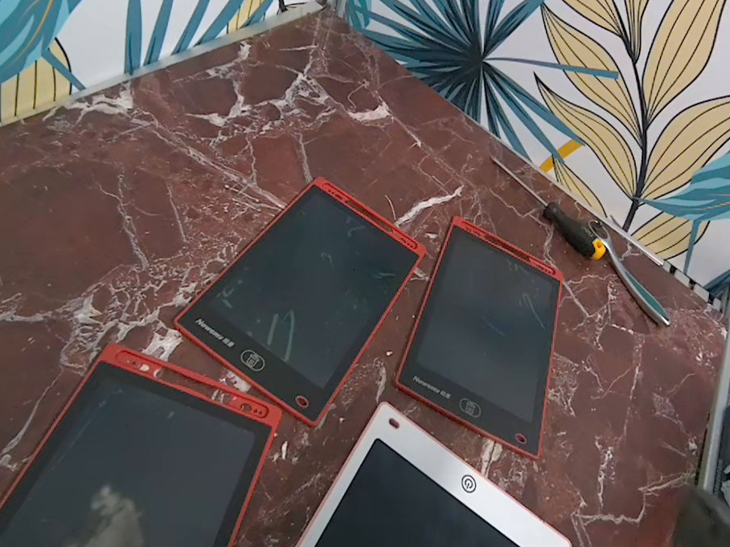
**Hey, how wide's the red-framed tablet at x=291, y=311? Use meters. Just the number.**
0.144

